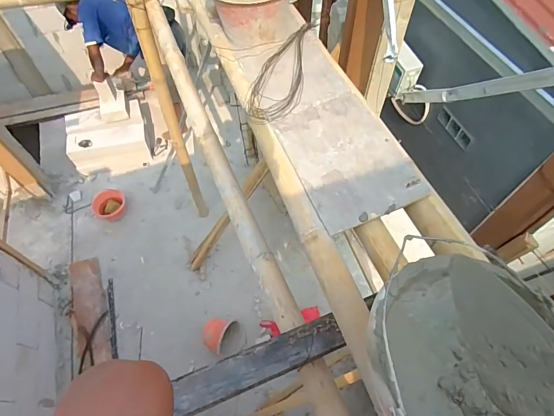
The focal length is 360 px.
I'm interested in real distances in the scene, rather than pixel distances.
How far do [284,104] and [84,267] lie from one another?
206.1cm

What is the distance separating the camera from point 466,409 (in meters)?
0.401

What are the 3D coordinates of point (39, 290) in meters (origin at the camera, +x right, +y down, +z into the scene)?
(-1.380, 0.477, 2.080)

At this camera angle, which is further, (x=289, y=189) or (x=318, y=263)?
(x=289, y=189)

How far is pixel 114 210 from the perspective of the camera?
2.492 meters

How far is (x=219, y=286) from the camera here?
91.46 inches

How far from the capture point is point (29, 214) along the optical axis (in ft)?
8.073

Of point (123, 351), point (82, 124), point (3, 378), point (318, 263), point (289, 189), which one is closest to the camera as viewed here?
point (318, 263)

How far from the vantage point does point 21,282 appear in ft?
6.350

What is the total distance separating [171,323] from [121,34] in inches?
72.37

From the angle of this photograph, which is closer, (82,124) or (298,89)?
(298,89)

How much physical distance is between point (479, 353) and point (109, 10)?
8.152ft

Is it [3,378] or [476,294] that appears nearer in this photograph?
[476,294]

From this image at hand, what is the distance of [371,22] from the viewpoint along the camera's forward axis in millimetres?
1176

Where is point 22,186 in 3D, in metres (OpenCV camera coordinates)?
(-1.713, -0.144, 2.404)

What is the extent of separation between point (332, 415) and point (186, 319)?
5.778 ft

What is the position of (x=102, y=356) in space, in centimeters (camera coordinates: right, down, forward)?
(-100.6, 85.7, 205.8)

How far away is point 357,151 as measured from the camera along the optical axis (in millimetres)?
747

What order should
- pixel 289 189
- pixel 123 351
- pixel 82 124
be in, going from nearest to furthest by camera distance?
1. pixel 289 189
2. pixel 123 351
3. pixel 82 124

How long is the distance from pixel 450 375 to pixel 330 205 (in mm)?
361

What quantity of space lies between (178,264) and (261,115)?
6.104ft

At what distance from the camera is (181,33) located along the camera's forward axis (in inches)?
96.03

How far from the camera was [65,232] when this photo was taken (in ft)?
8.052
